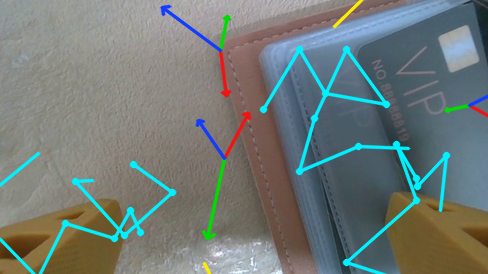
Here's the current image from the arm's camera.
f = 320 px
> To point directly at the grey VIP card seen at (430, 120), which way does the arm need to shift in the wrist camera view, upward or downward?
up
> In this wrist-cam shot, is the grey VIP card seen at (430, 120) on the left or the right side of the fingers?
right
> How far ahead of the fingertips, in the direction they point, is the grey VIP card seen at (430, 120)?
1 cm
